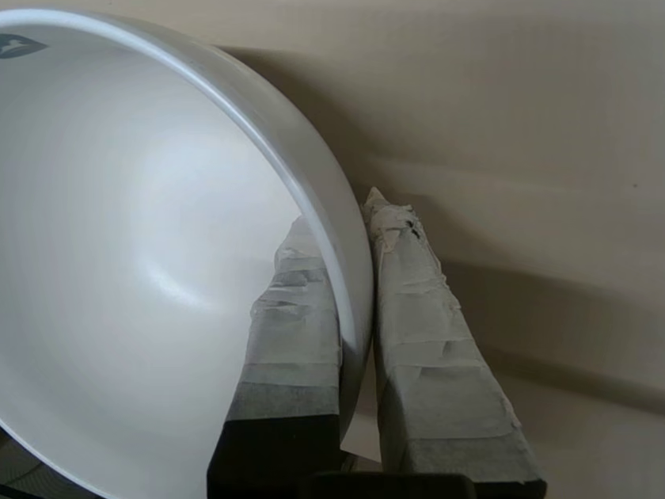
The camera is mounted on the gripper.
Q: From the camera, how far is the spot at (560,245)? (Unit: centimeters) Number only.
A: 14.5
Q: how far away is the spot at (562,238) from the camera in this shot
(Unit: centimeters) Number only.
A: 14.4
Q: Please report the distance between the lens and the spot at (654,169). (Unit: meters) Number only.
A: 0.130
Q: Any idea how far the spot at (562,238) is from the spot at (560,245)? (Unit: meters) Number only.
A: 0.002
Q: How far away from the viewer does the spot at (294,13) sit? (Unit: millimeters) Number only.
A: 135
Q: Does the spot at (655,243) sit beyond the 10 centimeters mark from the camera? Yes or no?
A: Yes
